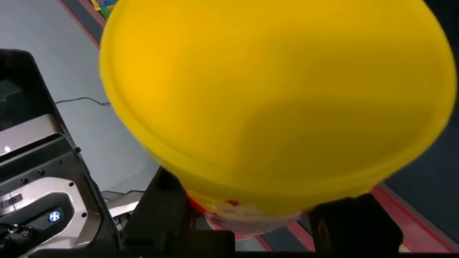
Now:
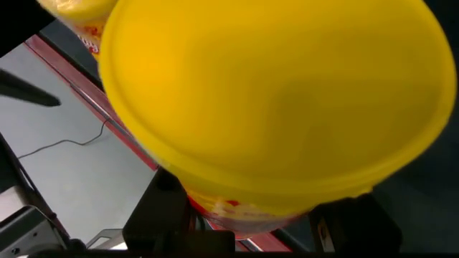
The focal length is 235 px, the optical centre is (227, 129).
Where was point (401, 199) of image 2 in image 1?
[453, 138]
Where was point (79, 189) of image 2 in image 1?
[93, 145]
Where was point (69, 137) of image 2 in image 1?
[89, 95]
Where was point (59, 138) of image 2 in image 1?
[81, 95]
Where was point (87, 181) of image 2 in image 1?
[102, 139]
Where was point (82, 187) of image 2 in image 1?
[96, 144]
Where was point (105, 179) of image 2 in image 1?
[120, 140]
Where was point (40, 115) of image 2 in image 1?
[65, 69]
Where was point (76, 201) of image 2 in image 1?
[89, 156]
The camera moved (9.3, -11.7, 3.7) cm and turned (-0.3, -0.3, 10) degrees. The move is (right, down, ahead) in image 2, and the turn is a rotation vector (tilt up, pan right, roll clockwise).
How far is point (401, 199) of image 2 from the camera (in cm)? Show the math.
Match in image 1: (453, 138)
Lens distortion: small
Without the rotation = (453, 138) rotated by (0.3, 0.3, -10) degrees = (453, 97)
Shift in y = 97 - 199 = -102 px
Pixels from centre = 97 - 129 = -32 px
Depth = (focal length * move down - pixels from centre * move ahead) / shift = (235 * (-11.7) - (-32) * 3.7) / (-102) = (-2749.5 - (-118.4)) / (-102) = -2631.1 / (-102) = 25.8 cm
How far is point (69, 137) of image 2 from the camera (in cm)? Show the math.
Match in image 1: (89, 95)
Lens distortion: small
Without the rotation = (89, 95) rotated by (0.3, 0.3, -10) degrees = (87, 118)
Shift in y = 118 - 137 = -19 px
Pixels from centre = 118 - 129 = -11 px
Depth = (focal length * move down - pixels from centre * move ahead) / shift = (235 * (-11.7) - (-11) * 3.7) / (-19) = (-2749.5 - (-40.7)) / (-19) = -2708.8 / (-19) = 142.6 cm
